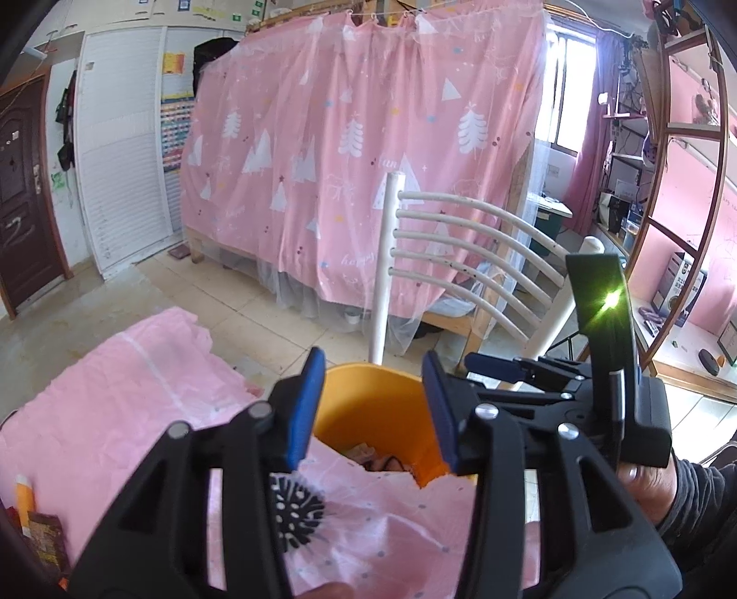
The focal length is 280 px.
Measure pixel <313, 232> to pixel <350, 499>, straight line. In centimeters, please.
115.4 centimeters

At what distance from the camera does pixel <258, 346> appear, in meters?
1.228 meters

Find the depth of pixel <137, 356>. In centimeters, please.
18.0 centimeters

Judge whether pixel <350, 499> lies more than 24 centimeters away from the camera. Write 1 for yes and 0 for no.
0

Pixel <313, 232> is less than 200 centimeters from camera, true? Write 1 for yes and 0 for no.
1

